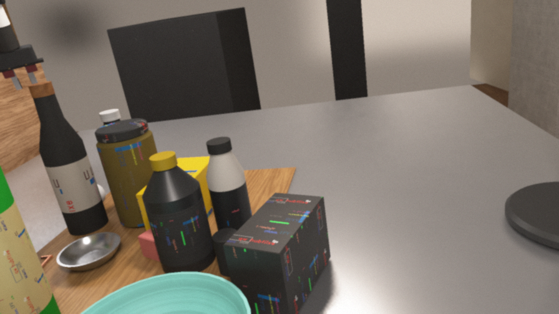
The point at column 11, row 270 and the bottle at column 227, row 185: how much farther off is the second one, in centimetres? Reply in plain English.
Around 12.1 centimetres, I think.
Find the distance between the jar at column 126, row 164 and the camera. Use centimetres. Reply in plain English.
I'd estimate 59.8 centimetres.
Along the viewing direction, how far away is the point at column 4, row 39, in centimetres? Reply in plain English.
The camera is 90.5 centimetres from the point at column 4, row 39.
